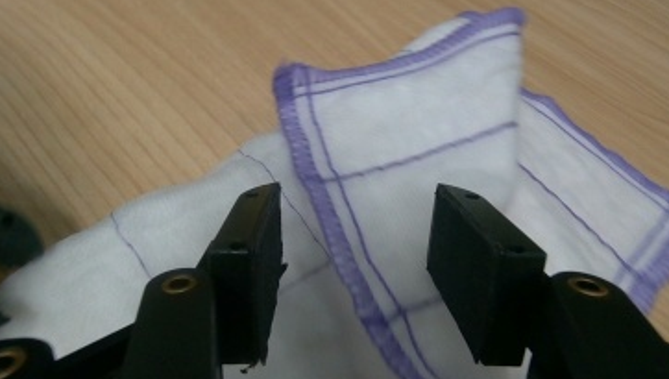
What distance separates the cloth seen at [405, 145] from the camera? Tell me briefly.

15.7 centimetres from the camera.

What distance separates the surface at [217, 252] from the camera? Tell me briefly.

6.9 centimetres from the camera.

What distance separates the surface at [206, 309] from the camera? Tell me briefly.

6.0 centimetres from the camera.

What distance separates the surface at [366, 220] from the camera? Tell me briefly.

12.3 centimetres from the camera.

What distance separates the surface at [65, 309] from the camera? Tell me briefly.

9.2 centimetres from the camera.

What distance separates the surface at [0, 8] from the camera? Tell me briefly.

17.7 centimetres from the camera.

